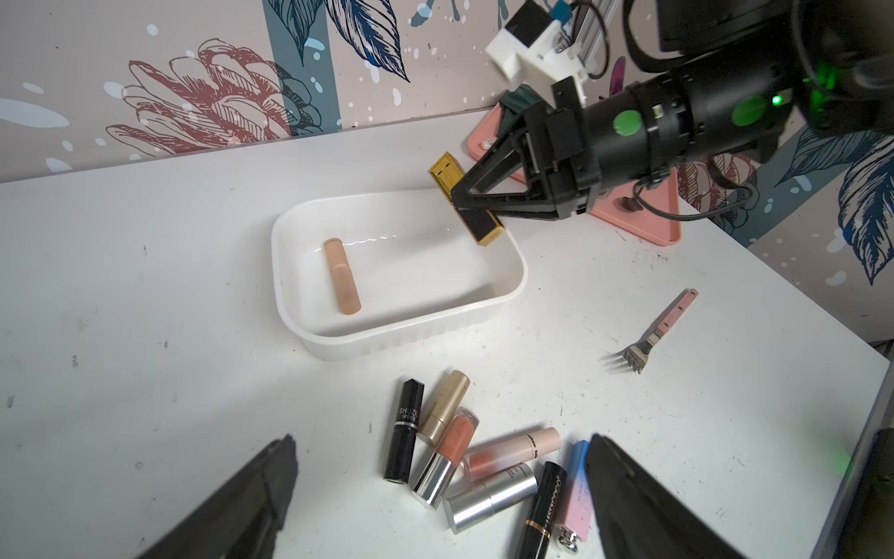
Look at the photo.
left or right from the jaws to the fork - Right
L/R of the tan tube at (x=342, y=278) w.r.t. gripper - Left
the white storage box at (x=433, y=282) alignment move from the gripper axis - 1 cm to the left, 9 cm down
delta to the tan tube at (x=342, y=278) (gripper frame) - 11 cm to the left, 7 cm down, 24 cm forward
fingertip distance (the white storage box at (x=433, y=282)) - 29 cm
